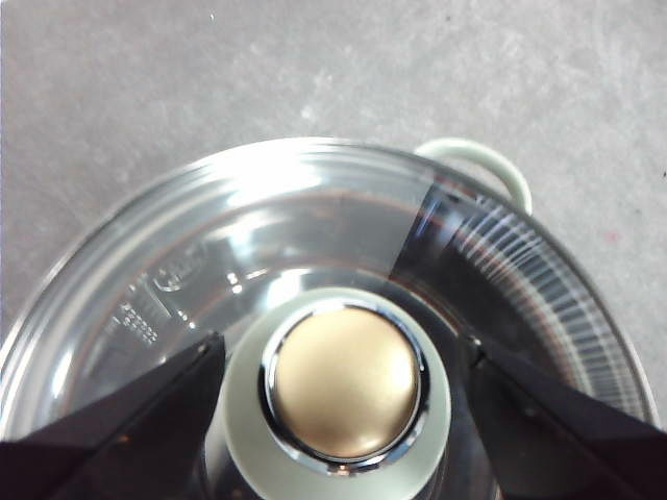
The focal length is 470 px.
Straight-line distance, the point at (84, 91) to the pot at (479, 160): 33.8 centimetres.
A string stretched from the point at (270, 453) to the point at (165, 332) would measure 12.4 centimetres.
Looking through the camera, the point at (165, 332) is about 23.8 centimetres away.
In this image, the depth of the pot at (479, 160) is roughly 25.5 centimetres.
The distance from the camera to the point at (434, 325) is 28.3 centimetres.
